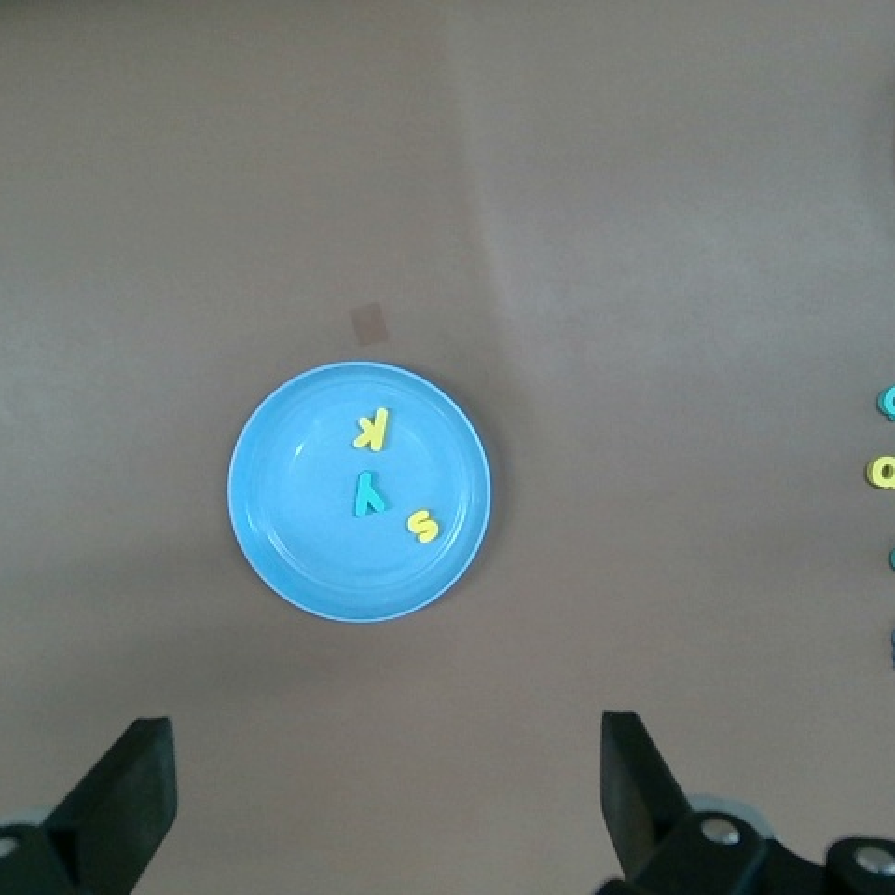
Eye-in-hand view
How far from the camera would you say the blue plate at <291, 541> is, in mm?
565 mm
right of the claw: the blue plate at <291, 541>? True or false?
false
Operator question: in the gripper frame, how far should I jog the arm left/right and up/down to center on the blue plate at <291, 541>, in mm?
left by 103 mm; down by 40 mm
